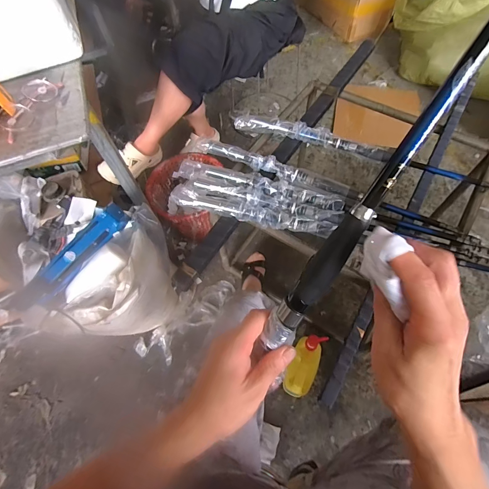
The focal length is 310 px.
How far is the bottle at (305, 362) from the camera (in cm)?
83.2
